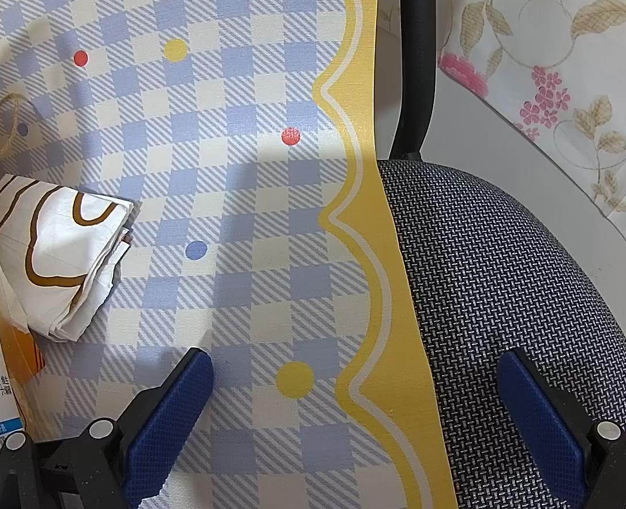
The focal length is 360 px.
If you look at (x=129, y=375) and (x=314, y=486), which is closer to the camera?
(x=314, y=486)

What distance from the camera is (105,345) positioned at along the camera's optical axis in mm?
120

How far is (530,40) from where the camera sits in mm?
221

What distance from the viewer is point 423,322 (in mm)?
120

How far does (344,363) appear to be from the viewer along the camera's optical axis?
0.11 meters

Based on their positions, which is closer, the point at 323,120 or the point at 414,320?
the point at 414,320

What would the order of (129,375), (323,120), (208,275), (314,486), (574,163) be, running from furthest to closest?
1. (574,163)
2. (323,120)
3. (208,275)
4. (129,375)
5. (314,486)

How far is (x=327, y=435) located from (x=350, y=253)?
2.77 inches

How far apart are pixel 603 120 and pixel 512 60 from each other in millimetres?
104

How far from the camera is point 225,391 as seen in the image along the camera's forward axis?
11.1cm

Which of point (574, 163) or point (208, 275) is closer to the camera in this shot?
point (208, 275)

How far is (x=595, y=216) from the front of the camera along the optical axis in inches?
8.85

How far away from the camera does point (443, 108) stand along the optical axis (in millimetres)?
307

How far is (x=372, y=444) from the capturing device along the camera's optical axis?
0.318ft

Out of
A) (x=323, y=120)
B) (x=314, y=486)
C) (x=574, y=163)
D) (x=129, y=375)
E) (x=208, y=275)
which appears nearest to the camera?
(x=314, y=486)

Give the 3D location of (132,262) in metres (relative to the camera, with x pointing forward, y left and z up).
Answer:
(0.143, 0.080, -0.004)

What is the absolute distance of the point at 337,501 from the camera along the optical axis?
87 millimetres

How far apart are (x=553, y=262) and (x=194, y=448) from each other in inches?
6.30

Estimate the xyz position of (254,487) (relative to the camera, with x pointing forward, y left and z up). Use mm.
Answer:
(91, 20, -71)

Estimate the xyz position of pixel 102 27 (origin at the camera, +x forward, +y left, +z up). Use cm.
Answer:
(12.8, 10.9, 11.2)

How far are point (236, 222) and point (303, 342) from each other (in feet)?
0.21

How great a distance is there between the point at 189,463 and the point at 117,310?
0.221ft

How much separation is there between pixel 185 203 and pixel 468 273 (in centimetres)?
13.1
